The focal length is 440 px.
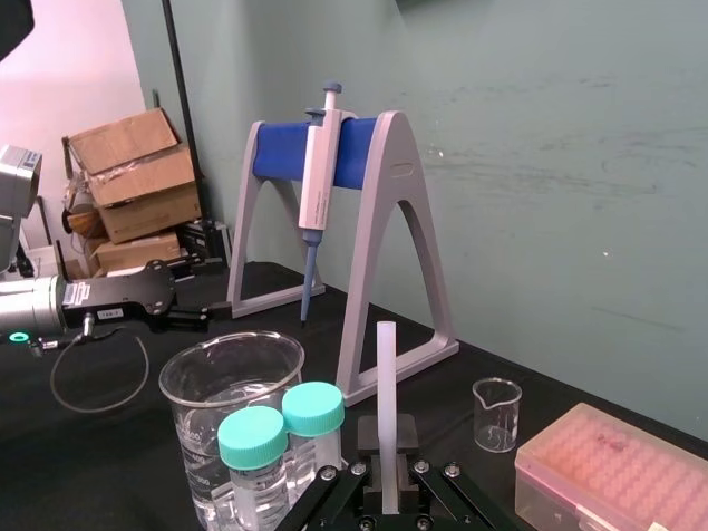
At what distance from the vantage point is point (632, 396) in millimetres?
656

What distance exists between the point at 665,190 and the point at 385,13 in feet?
1.962

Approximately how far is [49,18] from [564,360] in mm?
2597

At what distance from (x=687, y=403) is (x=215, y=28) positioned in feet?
5.204

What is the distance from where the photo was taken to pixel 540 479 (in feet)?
0.896

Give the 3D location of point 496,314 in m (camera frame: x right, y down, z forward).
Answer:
(0.268, 0.091, 0.820)

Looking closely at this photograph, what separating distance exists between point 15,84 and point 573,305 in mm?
2551

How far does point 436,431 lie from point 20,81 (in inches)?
101.06

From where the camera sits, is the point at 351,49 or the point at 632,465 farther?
the point at 351,49

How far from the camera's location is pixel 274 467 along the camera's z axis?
8.59 inches

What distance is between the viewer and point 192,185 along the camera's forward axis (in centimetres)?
180.0

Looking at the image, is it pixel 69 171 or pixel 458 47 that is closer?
pixel 458 47

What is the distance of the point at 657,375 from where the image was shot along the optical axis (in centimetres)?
61.9

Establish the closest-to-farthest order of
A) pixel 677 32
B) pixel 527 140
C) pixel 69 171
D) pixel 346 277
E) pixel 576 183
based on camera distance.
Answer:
pixel 677 32 < pixel 576 183 < pixel 527 140 < pixel 346 277 < pixel 69 171

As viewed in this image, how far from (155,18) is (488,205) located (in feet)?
6.089

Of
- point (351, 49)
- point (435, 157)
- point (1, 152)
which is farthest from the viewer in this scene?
point (351, 49)

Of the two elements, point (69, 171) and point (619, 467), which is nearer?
point (619, 467)

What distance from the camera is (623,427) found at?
29.8 cm

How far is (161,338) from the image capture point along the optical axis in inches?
23.89

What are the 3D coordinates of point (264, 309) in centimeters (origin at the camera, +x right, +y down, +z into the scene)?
(-13.6, 6.8, 67.4)

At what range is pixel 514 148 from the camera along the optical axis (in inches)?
27.86

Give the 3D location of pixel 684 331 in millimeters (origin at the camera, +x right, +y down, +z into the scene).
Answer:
(444, 89, 579)

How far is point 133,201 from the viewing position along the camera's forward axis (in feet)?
5.602
